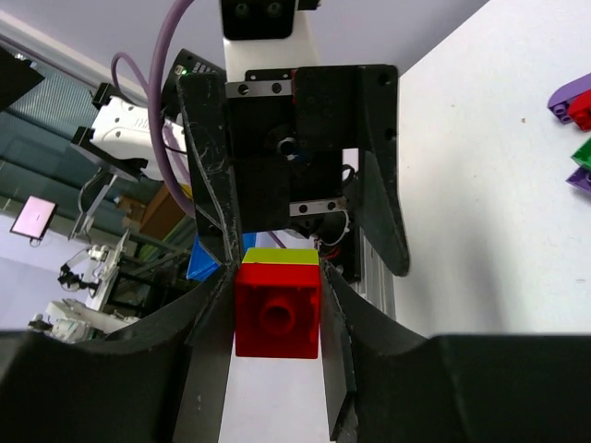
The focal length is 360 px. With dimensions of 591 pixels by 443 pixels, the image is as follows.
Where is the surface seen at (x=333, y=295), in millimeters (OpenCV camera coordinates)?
(11, 20, 103)

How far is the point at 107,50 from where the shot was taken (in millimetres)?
701

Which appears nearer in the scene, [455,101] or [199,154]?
[199,154]

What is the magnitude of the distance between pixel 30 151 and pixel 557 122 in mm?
4241

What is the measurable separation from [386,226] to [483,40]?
48.2 cm

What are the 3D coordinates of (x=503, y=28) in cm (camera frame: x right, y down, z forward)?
(28.8, -27.5, 49.5)

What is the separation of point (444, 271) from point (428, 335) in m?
0.08

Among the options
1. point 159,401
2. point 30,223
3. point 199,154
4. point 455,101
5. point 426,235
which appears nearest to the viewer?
point 159,401

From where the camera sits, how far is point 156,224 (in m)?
3.56

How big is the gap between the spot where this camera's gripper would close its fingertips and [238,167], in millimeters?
98

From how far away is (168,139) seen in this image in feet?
1.30

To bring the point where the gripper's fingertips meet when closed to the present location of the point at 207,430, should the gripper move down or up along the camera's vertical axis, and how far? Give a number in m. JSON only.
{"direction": "down", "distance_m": 0.036}

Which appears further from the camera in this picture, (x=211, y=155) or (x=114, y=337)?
(x=211, y=155)

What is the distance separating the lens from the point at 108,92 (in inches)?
17.53

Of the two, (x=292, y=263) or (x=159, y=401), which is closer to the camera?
(x=159, y=401)

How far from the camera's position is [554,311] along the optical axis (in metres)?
0.32

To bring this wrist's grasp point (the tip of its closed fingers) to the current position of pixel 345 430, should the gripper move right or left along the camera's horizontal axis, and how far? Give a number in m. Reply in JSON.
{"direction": "right", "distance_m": 0.017}

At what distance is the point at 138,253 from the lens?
2.98 meters

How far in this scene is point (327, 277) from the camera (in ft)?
0.40

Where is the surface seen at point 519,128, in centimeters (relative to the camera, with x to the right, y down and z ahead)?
(26.0, -11.4, 41.6)

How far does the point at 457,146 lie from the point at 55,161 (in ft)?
13.29

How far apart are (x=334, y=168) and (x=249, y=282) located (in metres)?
0.14

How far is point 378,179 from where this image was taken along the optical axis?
19.6cm

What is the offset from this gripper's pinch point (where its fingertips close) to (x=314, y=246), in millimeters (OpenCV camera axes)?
(38, 17, 468)

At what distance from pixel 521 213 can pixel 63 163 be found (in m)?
4.13

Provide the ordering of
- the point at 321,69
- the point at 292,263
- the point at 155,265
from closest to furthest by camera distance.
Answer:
the point at 292,263 → the point at 321,69 → the point at 155,265

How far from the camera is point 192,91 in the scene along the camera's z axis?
19.1 centimetres
